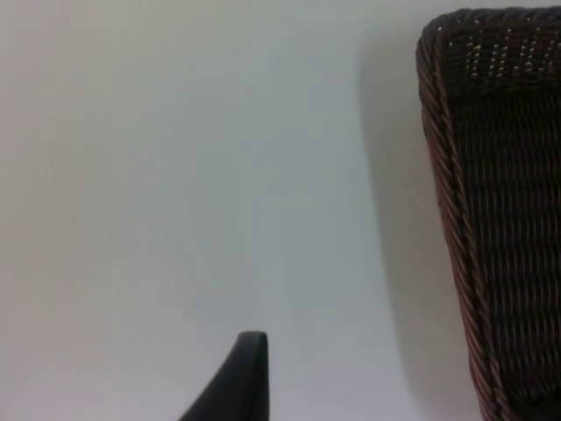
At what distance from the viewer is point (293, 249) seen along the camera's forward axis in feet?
1.267

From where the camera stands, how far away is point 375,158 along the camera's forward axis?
0.409m

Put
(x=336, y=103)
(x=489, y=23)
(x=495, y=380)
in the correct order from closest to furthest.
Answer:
(x=495, y=380)
(x=489, y=23)
(x=336, y=103)

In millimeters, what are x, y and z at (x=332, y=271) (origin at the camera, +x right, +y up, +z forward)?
(35, -36, 383)

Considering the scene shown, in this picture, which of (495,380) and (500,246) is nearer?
(495,380)

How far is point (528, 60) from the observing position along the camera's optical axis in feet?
1.248

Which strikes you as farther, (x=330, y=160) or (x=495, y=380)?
(x=330, y=160)

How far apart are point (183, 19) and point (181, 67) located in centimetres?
4.3

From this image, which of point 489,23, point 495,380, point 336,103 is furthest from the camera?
point 336,103

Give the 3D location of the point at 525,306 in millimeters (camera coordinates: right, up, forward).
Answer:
(166, -59, 373)

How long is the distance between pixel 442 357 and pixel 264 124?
0.212 metres

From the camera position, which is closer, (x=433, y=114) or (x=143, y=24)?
(x=433, y=114)

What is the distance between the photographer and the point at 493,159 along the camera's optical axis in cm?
39.9

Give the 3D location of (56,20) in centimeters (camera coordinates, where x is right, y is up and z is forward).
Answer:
(-18.0, 15.8, 42.9)

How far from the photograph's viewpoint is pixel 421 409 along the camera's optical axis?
0.360 m

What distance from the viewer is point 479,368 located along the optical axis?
0.306m

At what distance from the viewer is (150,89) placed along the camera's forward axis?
16.40 inches

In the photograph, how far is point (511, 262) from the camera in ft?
1.250

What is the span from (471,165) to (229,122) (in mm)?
183

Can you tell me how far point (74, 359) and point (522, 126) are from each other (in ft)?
1.181

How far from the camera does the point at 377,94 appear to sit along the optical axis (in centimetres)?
42.4

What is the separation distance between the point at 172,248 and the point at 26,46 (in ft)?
0.657

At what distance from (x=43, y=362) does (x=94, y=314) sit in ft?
0.142
